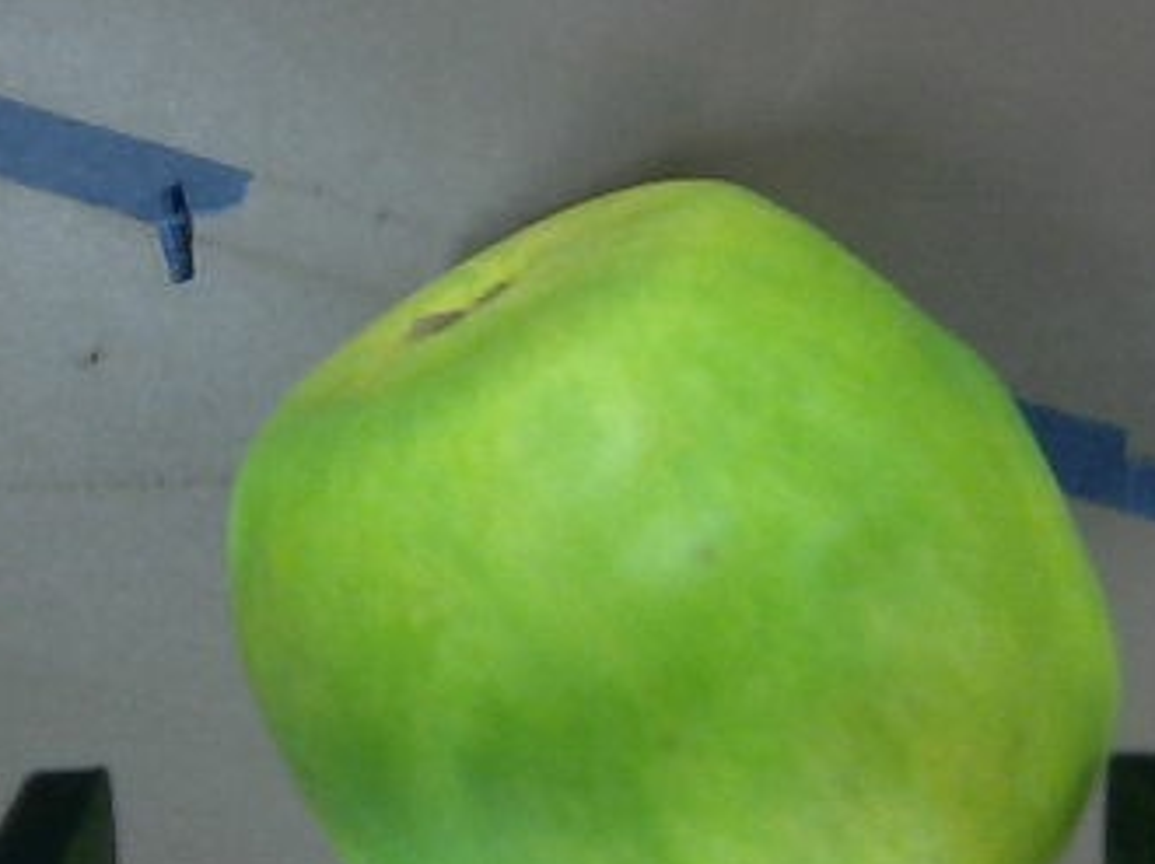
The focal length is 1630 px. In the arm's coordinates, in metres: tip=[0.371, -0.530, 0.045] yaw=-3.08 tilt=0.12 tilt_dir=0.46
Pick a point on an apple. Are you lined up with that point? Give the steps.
Apple: pixel (677, 648)
Spot straight below the gripper: (599, 799)
Gap right in the image ≈ 0.008 m
Gap up in the image ≈ 0.028 m
Image right, in the arm's axes = (cos(yaw), sin(yaw)) = (cos(-3.08), sin(-3.08)) = (-0.998, -0.062)
Image up, in the arm's axes = (-sin(yaw), cos(yaw)) = (0.062, -0.998)
Move = gap right × image right + gap up × image up = 0.008 × (-0.998, -0.062) + 0.028 × (0.062, -0.998) = (-0.006, -0.028) m
Target = tip + move = (0.371, -0.530) + (-0.006, -0.028) = (0.365, -0.558) m
Length of the move = √((-0.006)² + (-0.028)²) = 0.029 m
Lined up (within 0.02 m)? 0.029 ≥ 0.02, so no
